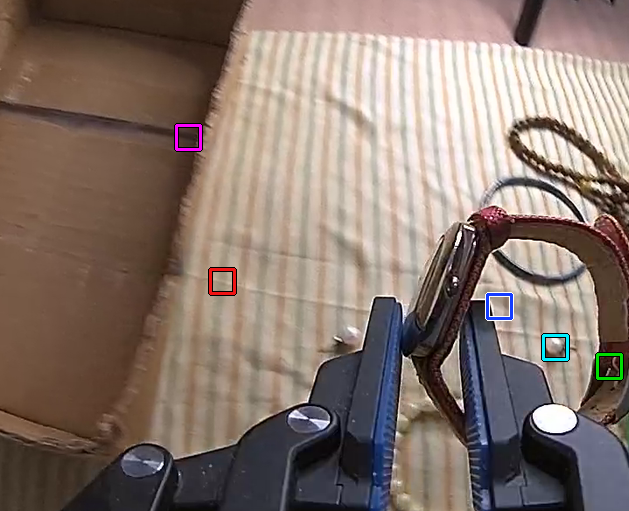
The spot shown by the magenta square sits 27.9 cm from the camera.
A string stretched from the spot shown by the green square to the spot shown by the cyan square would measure 14.2 cm.
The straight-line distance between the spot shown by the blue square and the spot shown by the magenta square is 18.4 cm.
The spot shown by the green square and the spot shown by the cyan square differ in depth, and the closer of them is the spot shown by the green square.
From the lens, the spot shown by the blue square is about 25.7 cm away.
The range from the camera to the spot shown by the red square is 25.3 cm.
